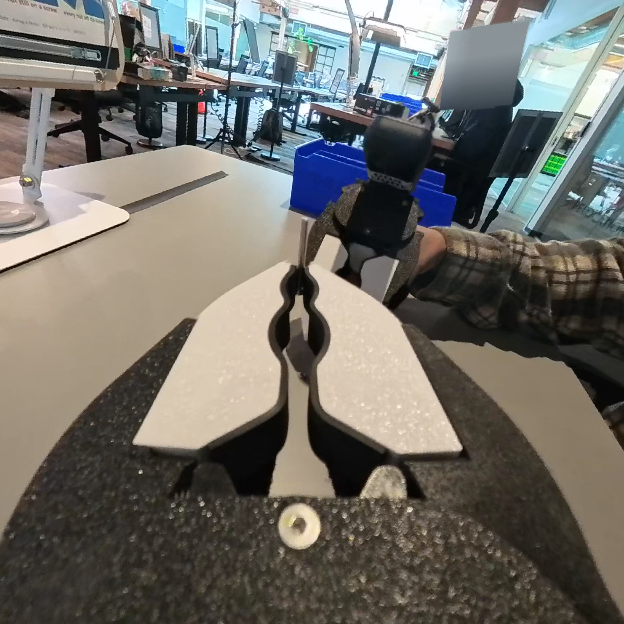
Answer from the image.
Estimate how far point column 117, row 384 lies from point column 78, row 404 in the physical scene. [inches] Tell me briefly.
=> Approximately 7.3 in.
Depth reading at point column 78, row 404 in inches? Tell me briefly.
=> Around 8.6 in.
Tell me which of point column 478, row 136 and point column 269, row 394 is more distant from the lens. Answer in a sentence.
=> I think point column 478, row 136.
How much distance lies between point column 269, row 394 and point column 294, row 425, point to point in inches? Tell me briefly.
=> About 7.2 in, straight-line.
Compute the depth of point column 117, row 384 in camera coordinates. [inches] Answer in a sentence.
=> Point column 117, row 384 sits about 3.0 in away.
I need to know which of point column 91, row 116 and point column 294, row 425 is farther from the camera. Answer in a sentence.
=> I think point column 91, row 116.
